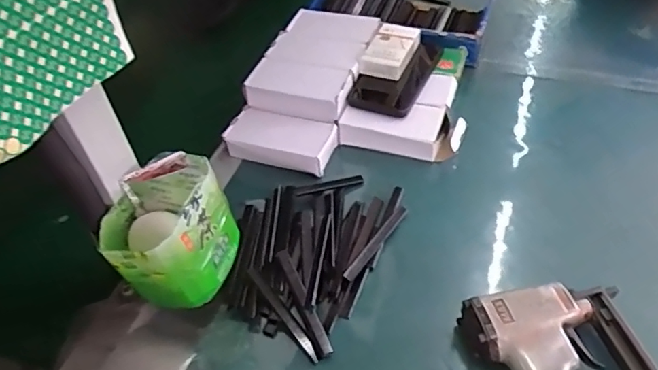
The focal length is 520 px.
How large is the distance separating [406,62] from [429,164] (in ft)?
0.499

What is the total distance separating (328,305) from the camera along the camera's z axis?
49.7 cm

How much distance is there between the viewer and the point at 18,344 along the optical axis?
2.921 feet

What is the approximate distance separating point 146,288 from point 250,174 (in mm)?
234

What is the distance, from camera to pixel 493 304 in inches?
17.30

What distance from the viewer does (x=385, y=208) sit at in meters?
0.578

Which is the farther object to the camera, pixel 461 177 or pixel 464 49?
pixel 464 49

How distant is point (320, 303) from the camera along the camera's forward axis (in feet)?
1.625

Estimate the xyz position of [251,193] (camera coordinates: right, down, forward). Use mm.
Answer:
(-90, 10, 607)

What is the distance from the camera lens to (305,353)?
0.474 metres

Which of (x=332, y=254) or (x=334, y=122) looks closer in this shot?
(x=332, y=254)

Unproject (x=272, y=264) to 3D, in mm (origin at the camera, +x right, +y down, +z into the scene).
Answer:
(-56, 79, 516)

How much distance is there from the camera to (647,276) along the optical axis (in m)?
0.528

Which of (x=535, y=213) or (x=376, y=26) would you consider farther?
(x=376, y=26)

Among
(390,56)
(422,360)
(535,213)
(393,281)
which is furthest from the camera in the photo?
(390,56)

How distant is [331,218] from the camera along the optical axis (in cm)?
55.5

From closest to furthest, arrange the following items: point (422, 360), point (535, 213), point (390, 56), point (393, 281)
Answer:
point (422, 360), point (393, 281), point (535, 213), point (390, 56)

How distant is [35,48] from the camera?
0.326 meters

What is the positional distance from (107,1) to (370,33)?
410mm

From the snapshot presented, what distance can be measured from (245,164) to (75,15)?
323 mm

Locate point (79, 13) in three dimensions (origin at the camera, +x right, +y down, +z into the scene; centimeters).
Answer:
(-17.0, -11.7, 35.6)

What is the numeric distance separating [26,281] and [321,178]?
1.987 feet

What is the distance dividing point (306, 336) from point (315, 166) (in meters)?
0.209
